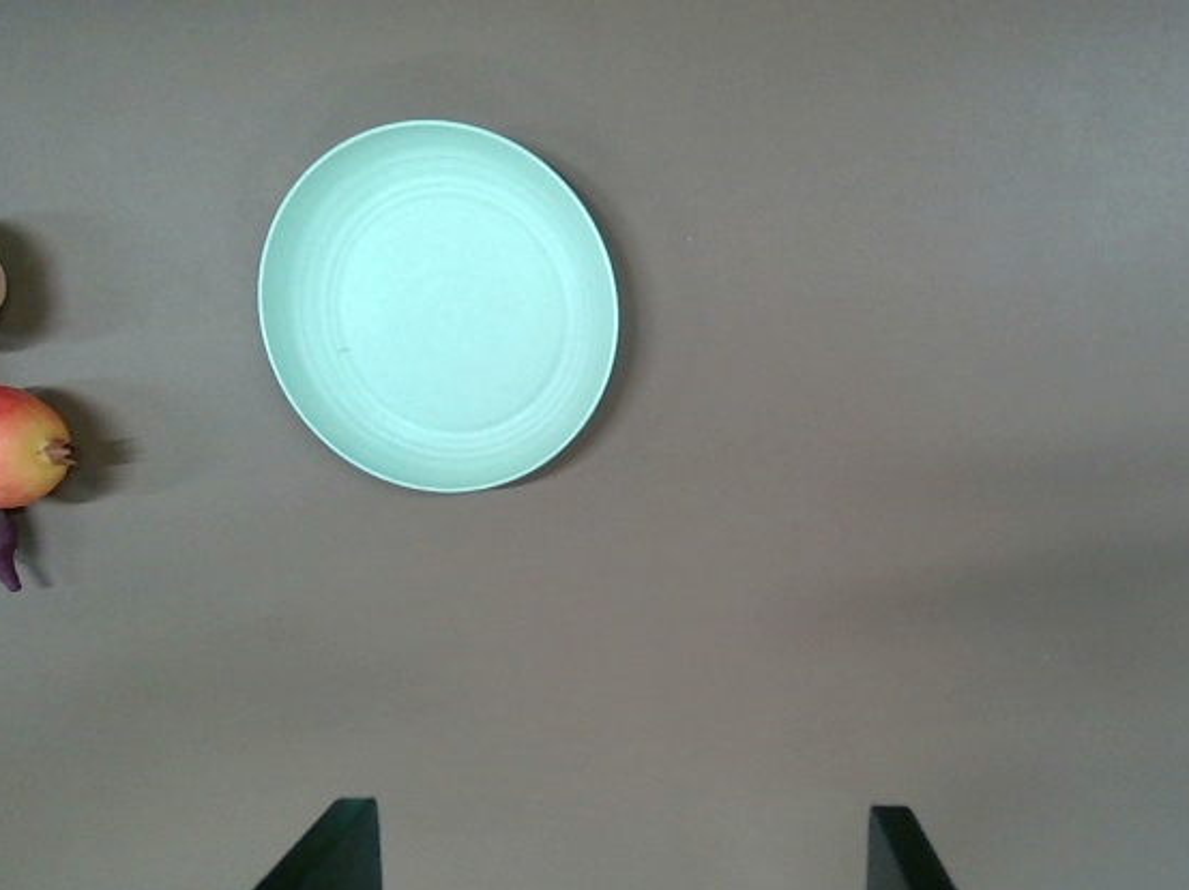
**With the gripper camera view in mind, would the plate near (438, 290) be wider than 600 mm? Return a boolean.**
false

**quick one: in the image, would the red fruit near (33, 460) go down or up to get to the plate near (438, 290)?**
up

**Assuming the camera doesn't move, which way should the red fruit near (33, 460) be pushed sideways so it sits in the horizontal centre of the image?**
right

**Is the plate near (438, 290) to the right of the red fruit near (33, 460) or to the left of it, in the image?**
right

